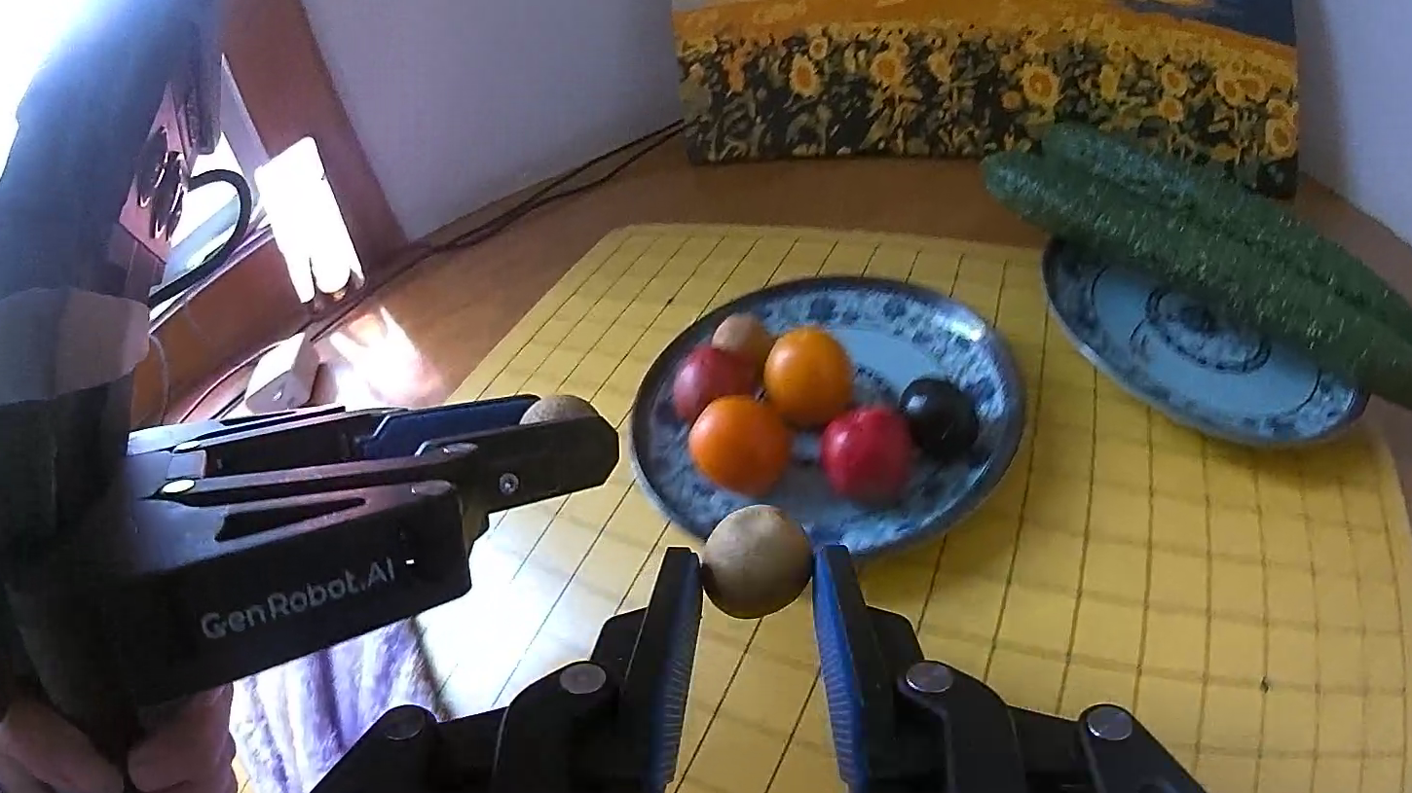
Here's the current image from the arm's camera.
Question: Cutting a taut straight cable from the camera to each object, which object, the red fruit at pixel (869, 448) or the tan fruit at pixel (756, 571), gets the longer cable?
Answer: the red fruit

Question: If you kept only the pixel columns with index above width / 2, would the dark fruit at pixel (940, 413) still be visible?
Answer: yes

